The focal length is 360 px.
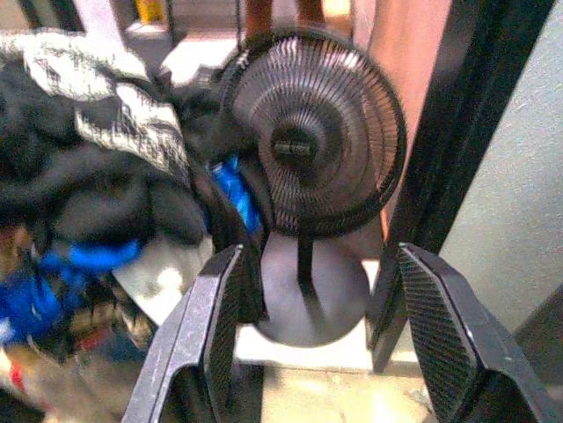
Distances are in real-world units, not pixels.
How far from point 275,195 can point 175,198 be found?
1.155 feet

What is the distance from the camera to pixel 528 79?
0.306m

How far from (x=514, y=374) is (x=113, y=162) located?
0.237 metres

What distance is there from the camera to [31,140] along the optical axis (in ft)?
0.726

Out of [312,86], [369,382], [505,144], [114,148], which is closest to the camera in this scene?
[114,148]

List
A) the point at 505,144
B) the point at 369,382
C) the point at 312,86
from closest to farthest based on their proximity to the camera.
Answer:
1. the point at 505,144
2. the point at 312,86
3. the point at 369,382

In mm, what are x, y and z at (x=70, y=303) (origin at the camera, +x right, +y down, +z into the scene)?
(-152, 69, 255)

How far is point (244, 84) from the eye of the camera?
0.537 metres

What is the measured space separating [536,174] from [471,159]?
65 millimetres

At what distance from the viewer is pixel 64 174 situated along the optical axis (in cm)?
22.3

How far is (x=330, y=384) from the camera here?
2.525ft

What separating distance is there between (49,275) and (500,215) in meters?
0.452

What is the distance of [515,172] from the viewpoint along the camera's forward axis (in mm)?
372

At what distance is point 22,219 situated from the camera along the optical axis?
0.733 ft

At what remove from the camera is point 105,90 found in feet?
0.900

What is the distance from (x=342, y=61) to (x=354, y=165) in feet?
0.508

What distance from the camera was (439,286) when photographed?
85mm

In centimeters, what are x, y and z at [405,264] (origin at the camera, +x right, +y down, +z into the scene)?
(3.8, 1.8, 10.9)

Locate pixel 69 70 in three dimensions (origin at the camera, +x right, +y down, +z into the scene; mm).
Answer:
(-165, -106, 275)

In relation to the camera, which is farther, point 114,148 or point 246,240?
point 246,240

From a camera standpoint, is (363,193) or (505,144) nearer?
(505,144)

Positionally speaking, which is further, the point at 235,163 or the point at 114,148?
the point at 235,163

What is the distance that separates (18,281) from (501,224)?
18.88 inches
